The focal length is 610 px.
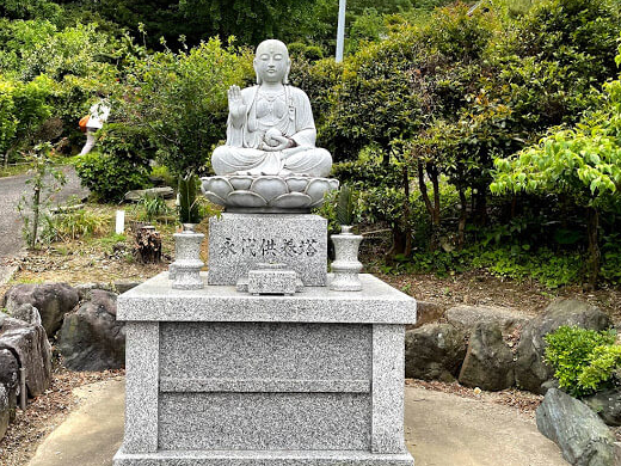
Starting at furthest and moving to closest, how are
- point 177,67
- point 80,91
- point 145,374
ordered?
point 80,91 > point 177,67 > point 145,374

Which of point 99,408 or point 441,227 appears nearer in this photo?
point 99,408

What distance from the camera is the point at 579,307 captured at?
5.74 m

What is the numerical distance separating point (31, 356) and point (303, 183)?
2669mm

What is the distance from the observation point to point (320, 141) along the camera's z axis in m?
8.67

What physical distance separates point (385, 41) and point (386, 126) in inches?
59.3

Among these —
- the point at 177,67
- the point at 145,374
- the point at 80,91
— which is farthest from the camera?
the point at 80,91

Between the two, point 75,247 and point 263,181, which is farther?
point 75,247

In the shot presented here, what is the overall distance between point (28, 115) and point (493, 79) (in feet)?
41.3

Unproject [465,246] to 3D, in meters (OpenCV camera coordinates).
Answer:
(2.12, 0.18, 8.43)

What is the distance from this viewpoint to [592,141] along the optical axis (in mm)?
4835

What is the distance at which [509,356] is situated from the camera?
5795 millimetres

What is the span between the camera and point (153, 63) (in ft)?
35.6

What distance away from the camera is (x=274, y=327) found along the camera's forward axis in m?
3.97

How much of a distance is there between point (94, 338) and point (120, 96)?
6.45 metres

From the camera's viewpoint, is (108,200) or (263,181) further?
(108,200)

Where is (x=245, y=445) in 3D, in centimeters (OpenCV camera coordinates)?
(-42, 137, 397)

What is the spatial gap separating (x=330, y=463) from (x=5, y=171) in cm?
1441

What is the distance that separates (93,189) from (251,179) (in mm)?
8160

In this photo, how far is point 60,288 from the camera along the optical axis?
20.3 feet

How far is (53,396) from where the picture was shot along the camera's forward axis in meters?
5.17

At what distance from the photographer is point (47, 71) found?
58.8ft

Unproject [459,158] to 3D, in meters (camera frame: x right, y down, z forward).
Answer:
(1.84, -0.93, 7.59)
